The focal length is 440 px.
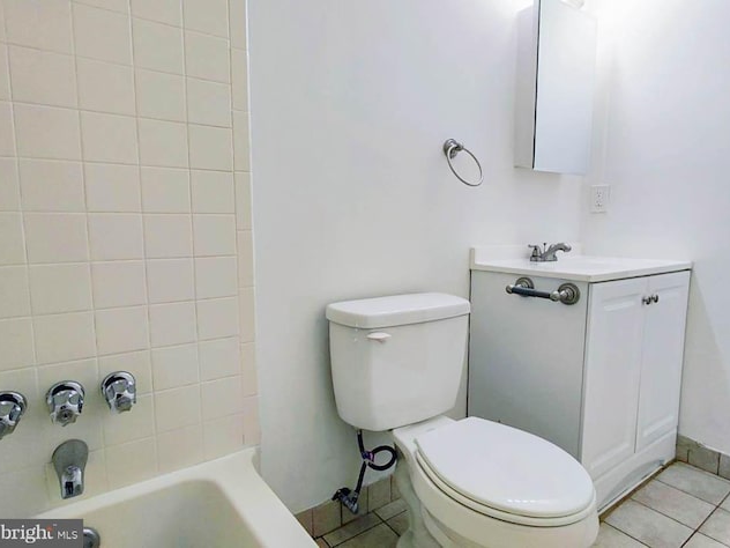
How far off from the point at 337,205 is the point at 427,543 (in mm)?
1027

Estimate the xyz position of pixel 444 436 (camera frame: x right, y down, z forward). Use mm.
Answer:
(214, 437, 1199)

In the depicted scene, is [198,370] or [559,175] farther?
[559,175]

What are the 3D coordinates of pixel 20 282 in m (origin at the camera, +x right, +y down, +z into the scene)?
(-0.63, 0.02, 0.82)

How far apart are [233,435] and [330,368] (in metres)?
0.41

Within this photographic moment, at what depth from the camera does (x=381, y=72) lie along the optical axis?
144cm

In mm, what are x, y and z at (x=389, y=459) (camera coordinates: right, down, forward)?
(90, 667, 1602)

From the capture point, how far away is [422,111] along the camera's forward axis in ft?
5.08

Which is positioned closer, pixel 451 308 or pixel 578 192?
pixel 451 308

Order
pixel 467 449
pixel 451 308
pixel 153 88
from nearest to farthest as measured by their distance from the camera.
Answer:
pixel 153 88, pixel 467 449, pixel 451 308

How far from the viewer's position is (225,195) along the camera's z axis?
101 centimetres

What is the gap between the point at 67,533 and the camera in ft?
2.80

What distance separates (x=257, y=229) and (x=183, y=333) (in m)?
0.37

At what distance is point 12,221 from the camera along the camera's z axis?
2.62 ft

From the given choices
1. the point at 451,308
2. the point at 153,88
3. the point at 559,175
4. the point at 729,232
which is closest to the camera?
the point at 153,88

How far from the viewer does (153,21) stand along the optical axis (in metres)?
0.89

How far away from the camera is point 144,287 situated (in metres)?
0.93

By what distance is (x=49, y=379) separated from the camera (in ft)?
2.82

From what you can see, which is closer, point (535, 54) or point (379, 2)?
point (379, 2)

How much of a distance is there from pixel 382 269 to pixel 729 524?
143cm

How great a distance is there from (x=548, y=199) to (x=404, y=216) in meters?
0.83

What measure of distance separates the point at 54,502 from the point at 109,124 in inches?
29.7

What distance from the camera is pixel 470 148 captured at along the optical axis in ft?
5.56
